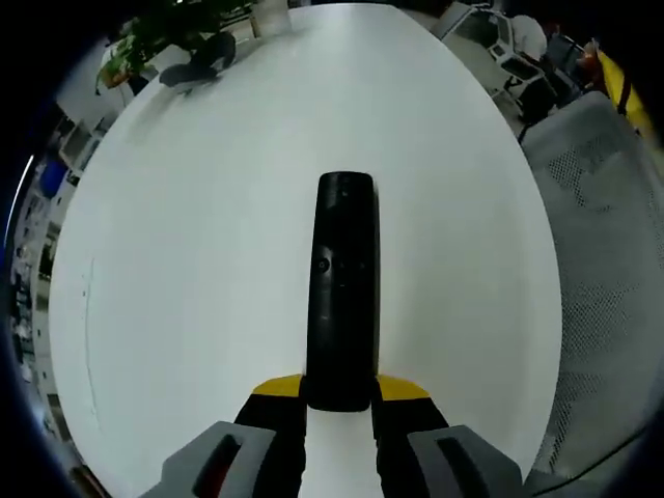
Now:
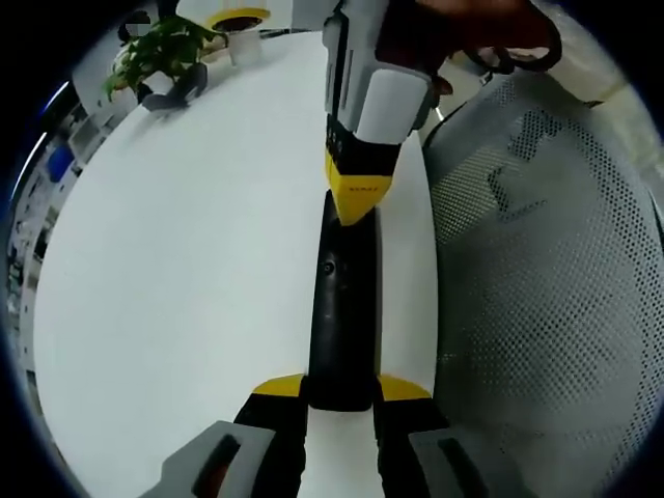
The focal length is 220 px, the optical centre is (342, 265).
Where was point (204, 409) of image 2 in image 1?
hidden
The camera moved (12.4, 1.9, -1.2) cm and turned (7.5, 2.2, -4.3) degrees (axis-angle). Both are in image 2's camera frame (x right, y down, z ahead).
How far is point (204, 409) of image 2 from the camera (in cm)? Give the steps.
Same point in image 1: hidden, so can't triangulate
Estimated depth: about 11.1 cm
